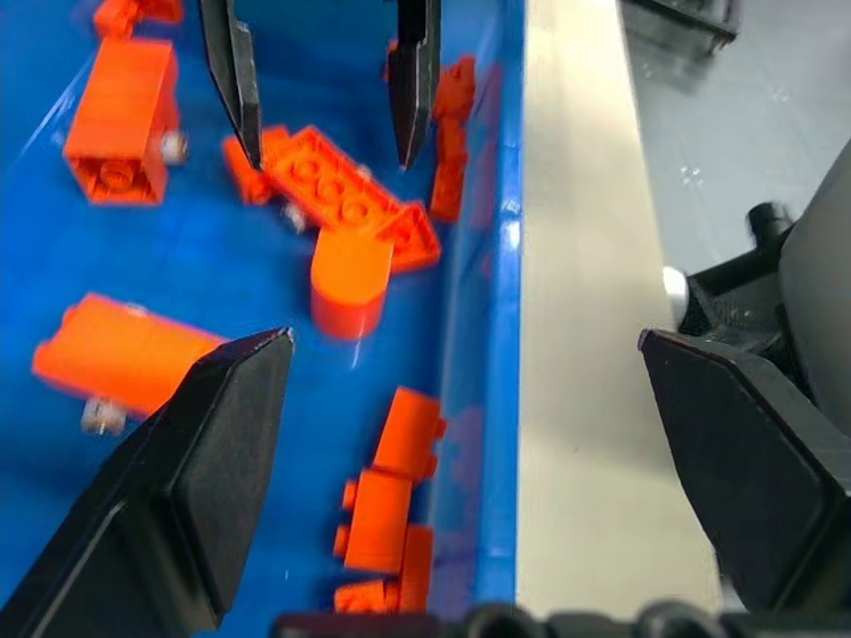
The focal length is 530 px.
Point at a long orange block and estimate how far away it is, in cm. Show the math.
Location: (125, 355)
Edge pixels: (109, 399), (143, 309)
Apparent span = sqrt((143 - 109)**2 + (399 - 309)**2) = 96 px
Real span ~ 3.2 cm
Distance = focal length * real span / apparent span = 530 * 3.2 / 96 = 17.7 cm
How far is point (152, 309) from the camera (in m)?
0.21
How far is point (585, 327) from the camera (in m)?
0.25
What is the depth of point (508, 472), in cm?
14.2
